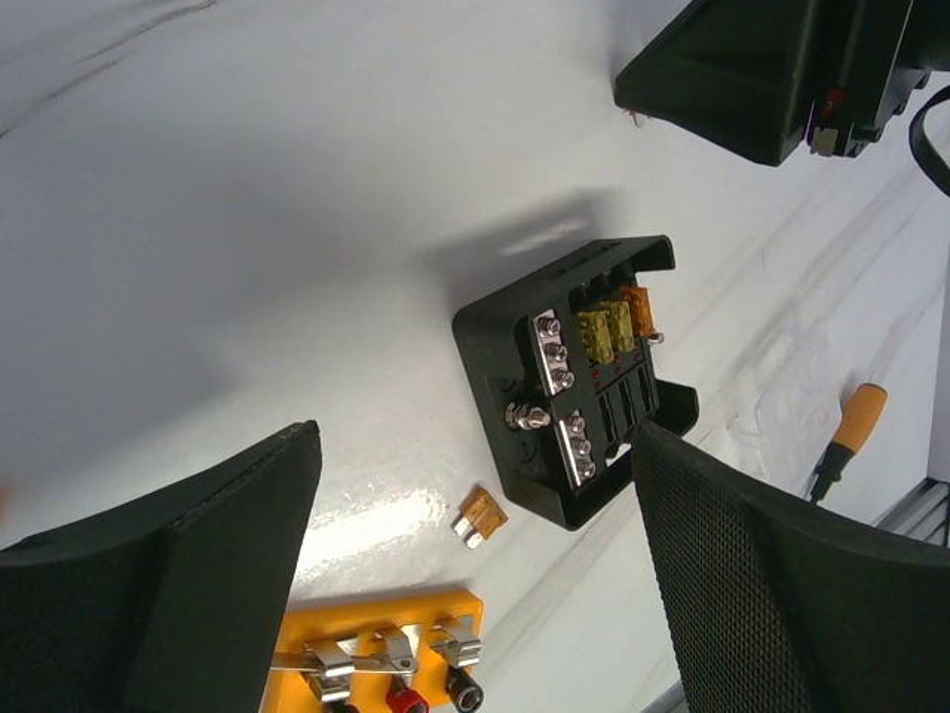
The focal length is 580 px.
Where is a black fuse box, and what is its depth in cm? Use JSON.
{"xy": [555, 348], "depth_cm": 20.1}
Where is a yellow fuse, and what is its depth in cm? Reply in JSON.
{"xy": [595, 333], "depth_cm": 20.7}
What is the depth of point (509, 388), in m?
0.210
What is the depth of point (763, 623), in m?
0.080
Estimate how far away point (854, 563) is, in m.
0.062
